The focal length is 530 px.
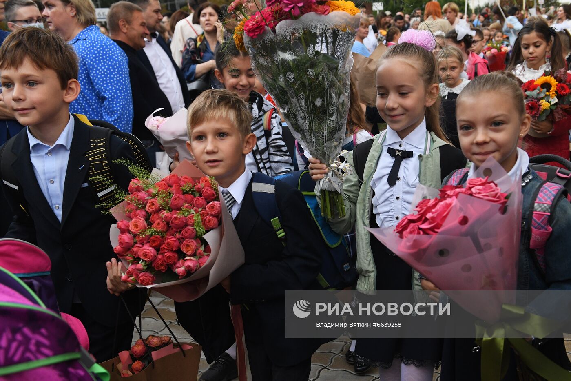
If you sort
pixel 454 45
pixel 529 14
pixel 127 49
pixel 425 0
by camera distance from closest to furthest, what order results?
pixel 425 0 → pixel 127 49 → pixel 454 45 → pixel 529 14

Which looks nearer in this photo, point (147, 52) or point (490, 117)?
point (490, 117)

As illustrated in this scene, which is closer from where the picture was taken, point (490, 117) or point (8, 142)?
point (490, 117)

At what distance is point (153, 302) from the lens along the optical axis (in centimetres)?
531

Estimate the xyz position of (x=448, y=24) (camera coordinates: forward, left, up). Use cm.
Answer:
(952, -295, 300)

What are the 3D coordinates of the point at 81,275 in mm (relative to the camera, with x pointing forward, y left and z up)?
(2686, 1043, -435)

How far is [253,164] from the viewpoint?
145 inches

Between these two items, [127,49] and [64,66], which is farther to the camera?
[127,49]

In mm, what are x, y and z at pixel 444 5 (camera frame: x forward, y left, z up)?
(11828, -3585, 4154)

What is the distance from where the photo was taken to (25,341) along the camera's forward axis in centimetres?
134

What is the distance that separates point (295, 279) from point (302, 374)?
500 mm

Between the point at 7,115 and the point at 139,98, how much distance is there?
4.49 ft

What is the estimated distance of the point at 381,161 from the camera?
2773 millimetres

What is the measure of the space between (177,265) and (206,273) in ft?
0.49

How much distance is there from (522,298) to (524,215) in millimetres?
342

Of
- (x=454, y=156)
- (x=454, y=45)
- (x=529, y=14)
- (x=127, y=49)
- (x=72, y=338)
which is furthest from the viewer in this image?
(x=529, y=14)

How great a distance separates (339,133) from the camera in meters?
2.60

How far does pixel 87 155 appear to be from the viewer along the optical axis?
2717mm

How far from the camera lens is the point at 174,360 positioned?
2455mm

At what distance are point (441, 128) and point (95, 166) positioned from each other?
1912mm

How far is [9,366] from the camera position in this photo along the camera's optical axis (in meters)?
1.30

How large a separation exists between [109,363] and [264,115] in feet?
6.55

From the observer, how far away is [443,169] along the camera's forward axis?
2.66 meters
